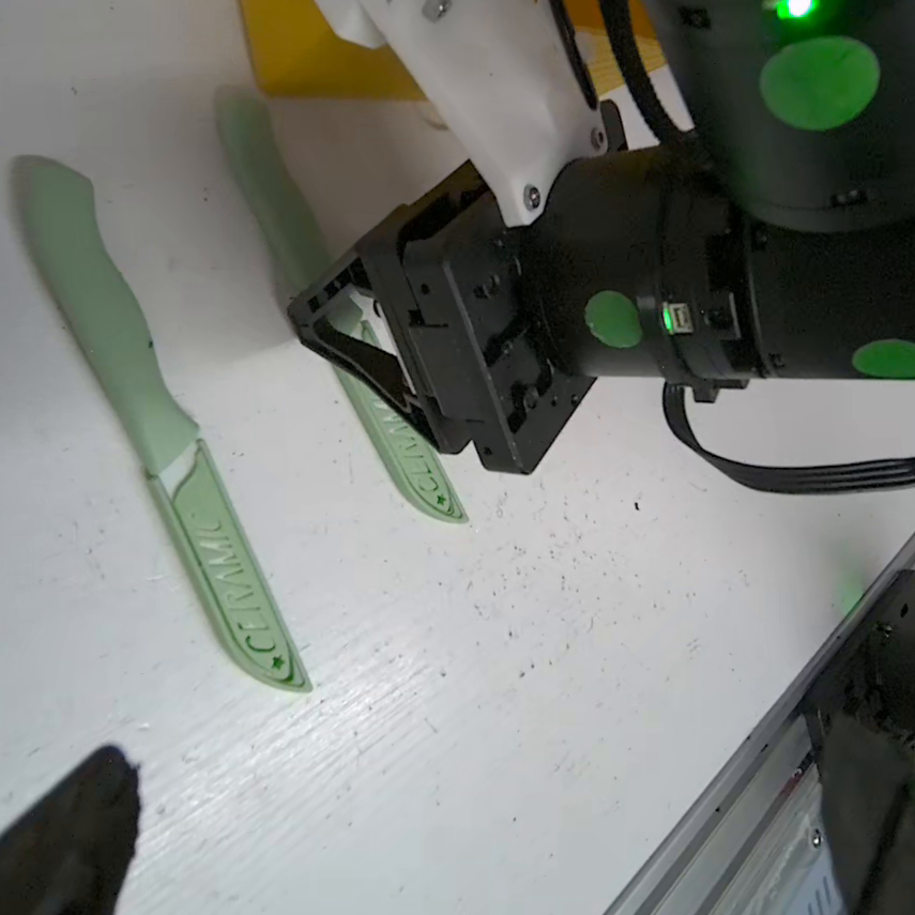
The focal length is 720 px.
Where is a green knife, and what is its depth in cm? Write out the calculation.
Location: (50, 192)
Endpoints: (33, 156), (265, 681)
Size in the image = sqrt((265 - 33)**2 + (681 - 156)**2) = 574 px
Physical size ~ 16.7 cm
Distance = focal length * physical size / size in the image = 720 * 16.7 / 574 = 20.9 cm
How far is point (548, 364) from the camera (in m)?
0.187
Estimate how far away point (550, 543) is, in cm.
32.9
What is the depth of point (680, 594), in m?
0.387
